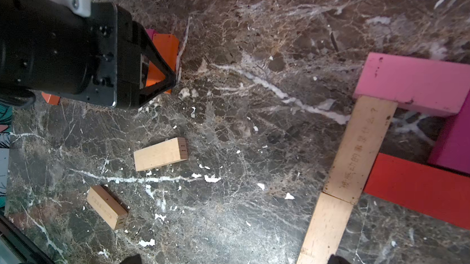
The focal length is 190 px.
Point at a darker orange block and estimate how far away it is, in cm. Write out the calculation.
Location: (438, 193)
Edges: (420, 212), (435, 168)
Size in the image = √((435 − 420)² + (212 − 168)²) = 46 px
Actual size ≈ 2.9 cm
Depth = focal length × actual size / size in the image = 190 × 2.9 / 46 = 12.0 cm
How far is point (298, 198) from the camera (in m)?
0.176
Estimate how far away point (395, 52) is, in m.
0.145
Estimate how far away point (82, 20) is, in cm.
13.5
